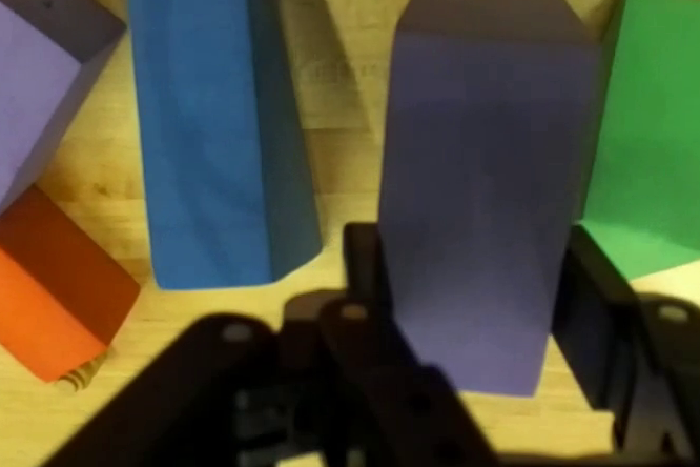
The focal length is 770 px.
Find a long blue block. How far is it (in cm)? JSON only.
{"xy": [199, 76], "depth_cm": 21.8}
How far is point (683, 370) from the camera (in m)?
0.103
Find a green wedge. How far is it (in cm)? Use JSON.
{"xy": [666, 126], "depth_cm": 21.2}
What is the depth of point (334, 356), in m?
0.112
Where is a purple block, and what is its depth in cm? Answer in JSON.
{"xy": [488, 160], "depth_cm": 14.2}
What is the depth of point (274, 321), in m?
0.315
